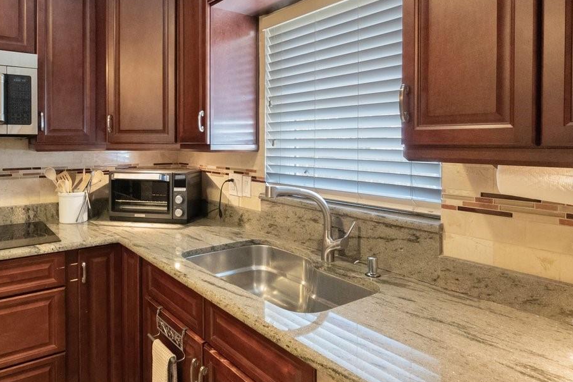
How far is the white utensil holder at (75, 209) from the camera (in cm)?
235.4
